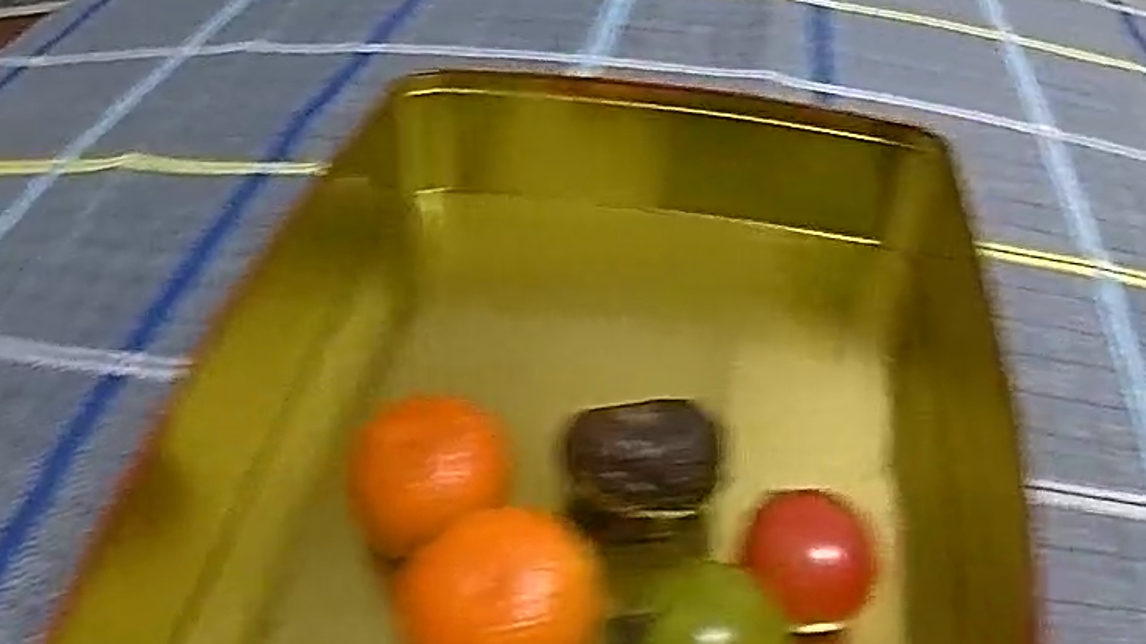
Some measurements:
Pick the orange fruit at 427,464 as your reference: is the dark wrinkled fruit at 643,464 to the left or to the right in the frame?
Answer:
right
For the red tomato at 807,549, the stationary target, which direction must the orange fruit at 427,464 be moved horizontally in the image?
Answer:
right
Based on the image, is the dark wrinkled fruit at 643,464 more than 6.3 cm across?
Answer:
nope
